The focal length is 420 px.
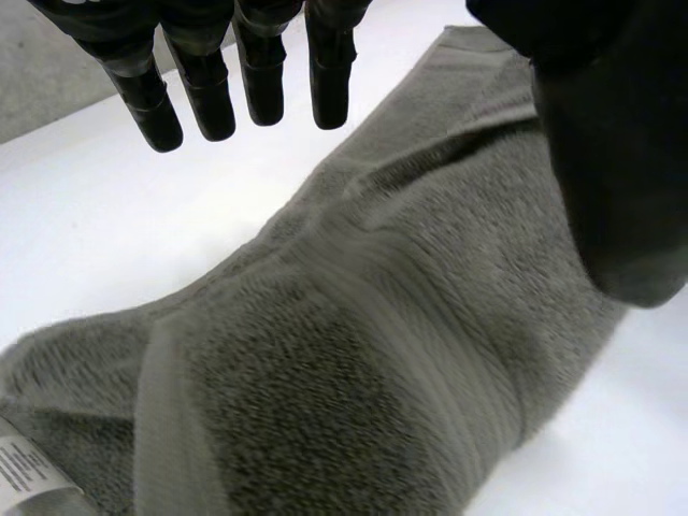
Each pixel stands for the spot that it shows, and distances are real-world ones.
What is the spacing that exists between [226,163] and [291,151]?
0.061 metres

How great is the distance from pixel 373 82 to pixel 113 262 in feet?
0.991

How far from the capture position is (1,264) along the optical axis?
0.346m

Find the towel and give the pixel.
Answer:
[366, 355]

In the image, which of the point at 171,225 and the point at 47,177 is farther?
the point at 47,177

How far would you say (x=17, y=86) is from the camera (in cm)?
58.3

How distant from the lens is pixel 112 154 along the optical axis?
463 mm

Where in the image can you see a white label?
(27, 473)

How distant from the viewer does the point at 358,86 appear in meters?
0.437

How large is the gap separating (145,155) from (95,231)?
0.408 ft

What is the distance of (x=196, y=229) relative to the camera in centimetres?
31.8

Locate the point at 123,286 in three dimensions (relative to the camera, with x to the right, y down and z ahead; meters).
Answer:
(-0.153, 0.017, 0.288)

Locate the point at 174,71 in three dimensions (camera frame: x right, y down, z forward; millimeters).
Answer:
(-272, -304, 669)

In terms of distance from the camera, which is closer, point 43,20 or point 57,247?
point 57,247

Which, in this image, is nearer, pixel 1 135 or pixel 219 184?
pixel 219 184

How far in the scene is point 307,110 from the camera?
16.67 inches

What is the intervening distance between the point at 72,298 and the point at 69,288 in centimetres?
1.2

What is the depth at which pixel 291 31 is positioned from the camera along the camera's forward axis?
678 millimetres

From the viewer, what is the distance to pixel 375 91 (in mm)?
421
